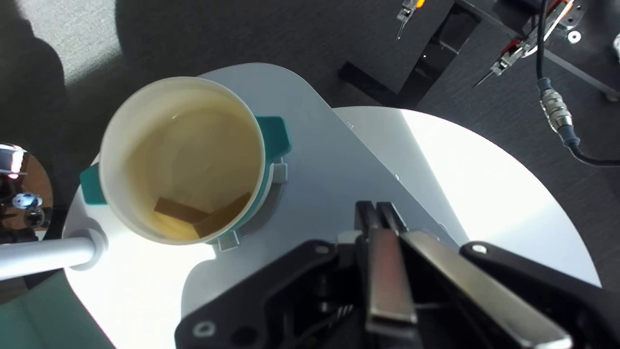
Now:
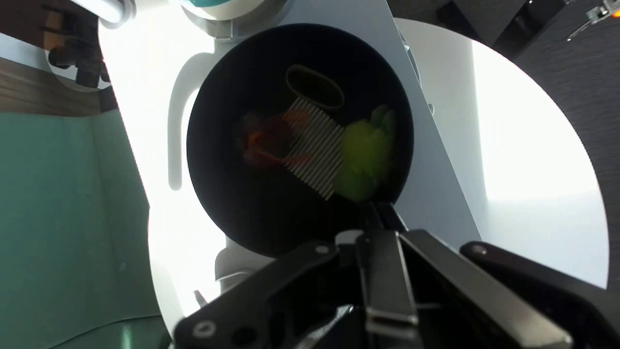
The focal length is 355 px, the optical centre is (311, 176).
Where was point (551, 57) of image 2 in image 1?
[446, 83]
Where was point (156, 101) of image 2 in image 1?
[163, 332]
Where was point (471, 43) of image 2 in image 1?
[402, 113]
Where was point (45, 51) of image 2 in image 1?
out of view
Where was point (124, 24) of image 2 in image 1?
[98, 261]
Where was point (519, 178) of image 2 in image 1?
[490, 216]
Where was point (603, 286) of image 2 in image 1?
[597, 284]
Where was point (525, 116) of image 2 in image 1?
[472, 160]
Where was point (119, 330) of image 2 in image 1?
out of view
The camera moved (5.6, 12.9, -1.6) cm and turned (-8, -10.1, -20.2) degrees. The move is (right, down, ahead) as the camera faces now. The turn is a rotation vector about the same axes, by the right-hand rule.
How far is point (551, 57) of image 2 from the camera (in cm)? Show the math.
In image 1: (446, 83)
Lens distortion: small
Corrected for the turn = (446, 83) rotated by (8, 10.1, 20.2) degrees = (568, 89)
Shift in y = 89 − 57 = 32 px
Pixels from centre = 89 − 176 = -87 px
Depth = (focal length × move down − pixels from centre × move ahead) ÷ shift = (355 × 12.9 − (-87) × (-1.6)) ÷ 32 = (4579.5 − 139.2) ÷ 32 = 4440.3 ÷ 32 = 138.8 cm
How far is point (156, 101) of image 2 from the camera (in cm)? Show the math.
In image 1: (163, 332)
Lens distortion: small
Corrected for the turn = (163, 332) rotated by (8, 10.1, 20.2) degrees = (204, 226)
Shift in y = 226 − 101 = 125 px
Pixels from centre = 226 − 176 = 50 px
Depth = (focal length × move down − pixels from centre × move ahead) ÷ shift = (355 × 12.9 − 50 × (-1.6)) ÷ 125 = (4579.5 − (-80)) ÷ 125 = 4659.5 ÷ 125 = 37.3 cm
